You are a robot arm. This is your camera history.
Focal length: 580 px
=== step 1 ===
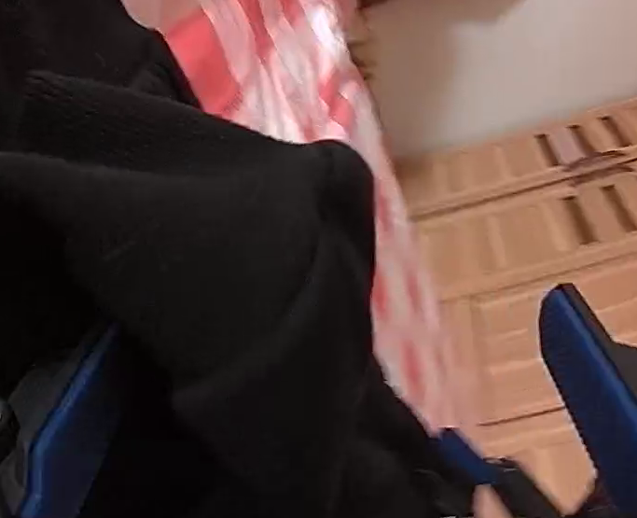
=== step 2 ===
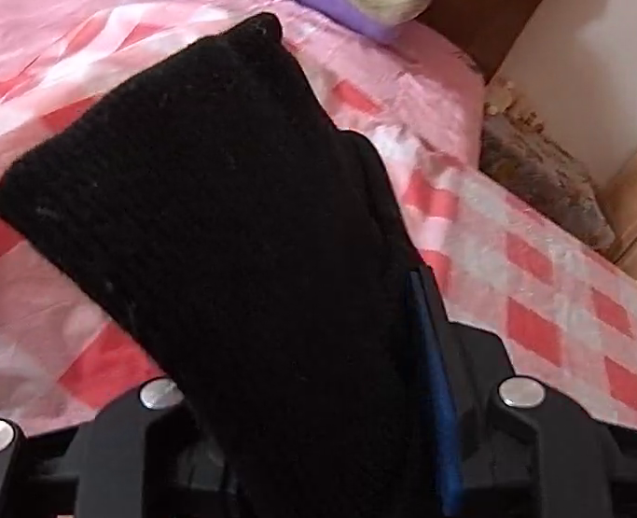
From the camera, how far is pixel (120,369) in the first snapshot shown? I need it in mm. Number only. 102
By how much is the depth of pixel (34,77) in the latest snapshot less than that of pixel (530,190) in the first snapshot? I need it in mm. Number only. 1215
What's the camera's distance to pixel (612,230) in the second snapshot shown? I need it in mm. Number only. 1753
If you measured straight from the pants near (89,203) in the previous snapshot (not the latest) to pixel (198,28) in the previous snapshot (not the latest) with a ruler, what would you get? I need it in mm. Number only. 195
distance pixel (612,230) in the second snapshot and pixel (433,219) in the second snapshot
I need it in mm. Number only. 1523
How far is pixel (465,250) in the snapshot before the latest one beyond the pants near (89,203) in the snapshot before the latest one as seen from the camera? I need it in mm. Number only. 1515
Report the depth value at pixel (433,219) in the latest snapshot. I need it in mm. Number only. 505
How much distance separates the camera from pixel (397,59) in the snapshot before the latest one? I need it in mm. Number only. 1898
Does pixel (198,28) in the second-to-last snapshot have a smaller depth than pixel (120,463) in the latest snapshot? No
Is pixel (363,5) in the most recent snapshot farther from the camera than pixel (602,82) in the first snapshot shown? No
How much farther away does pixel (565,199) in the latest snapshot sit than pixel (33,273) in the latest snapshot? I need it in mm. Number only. 1296
